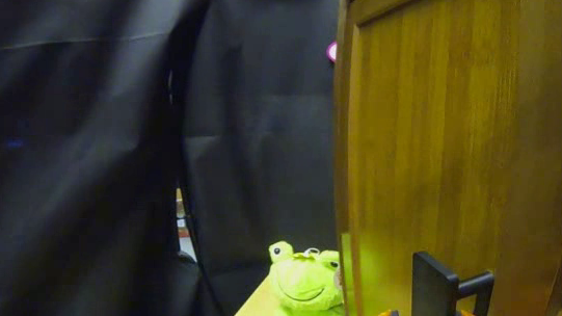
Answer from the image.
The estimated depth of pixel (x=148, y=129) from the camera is 0.578 meters.
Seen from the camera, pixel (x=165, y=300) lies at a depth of 0.705 meters.
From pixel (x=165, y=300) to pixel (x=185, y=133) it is 0.430 meters.
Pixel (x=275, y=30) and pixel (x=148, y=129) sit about 0.355 meters from each other.
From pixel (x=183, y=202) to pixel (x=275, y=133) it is 0.277 meters.
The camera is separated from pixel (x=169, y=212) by 0.711 meters.
